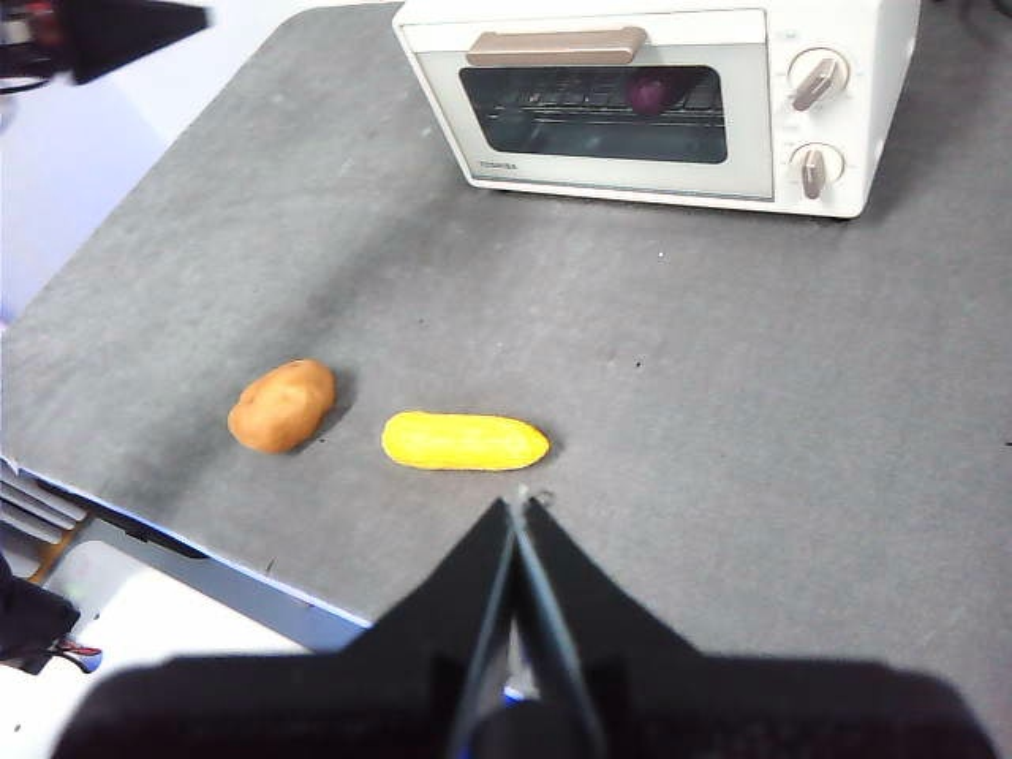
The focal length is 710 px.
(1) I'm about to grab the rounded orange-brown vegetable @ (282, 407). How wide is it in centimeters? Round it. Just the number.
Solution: 6
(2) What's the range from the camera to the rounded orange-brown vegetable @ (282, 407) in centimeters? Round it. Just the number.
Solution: 59
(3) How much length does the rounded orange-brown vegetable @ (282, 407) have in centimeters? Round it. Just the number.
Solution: 9
